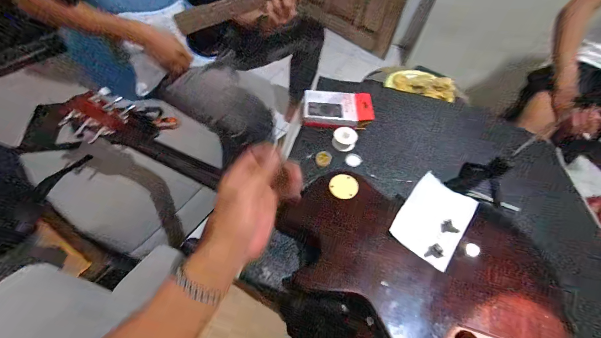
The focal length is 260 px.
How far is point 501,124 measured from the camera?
75.1 cm

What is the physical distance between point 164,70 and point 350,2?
1.454 metres

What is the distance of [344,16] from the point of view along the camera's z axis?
1.831 meters

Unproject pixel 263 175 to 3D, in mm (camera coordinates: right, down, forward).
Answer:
(-42, 8, 298)

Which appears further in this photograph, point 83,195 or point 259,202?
point 83,195

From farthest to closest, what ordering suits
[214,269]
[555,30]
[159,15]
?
1. [555,30]
2. [159,15]
3. [214,269]

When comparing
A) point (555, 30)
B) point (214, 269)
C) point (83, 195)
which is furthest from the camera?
point (555, 30)

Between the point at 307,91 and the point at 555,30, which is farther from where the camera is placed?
the point at 555,30

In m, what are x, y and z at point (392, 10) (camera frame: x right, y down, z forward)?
(0.599, -1.039, 1.710)

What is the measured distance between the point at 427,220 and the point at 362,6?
1.782 m

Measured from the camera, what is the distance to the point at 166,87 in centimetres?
86.2

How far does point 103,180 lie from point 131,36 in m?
0.435

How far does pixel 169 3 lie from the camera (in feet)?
2.458

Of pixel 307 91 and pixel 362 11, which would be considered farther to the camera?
pixel 362 11

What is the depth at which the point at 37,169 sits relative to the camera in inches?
26.63

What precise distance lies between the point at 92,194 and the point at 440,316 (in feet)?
2.615

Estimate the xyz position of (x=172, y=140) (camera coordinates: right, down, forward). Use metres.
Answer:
(-0.405, -0.092, 0.827)

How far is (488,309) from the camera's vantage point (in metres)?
0.376

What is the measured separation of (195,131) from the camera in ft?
2.802

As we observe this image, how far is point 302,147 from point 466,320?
17.06 inches

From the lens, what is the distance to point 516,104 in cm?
104.3

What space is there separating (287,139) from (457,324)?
1.544 ft

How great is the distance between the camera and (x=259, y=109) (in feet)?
2.609
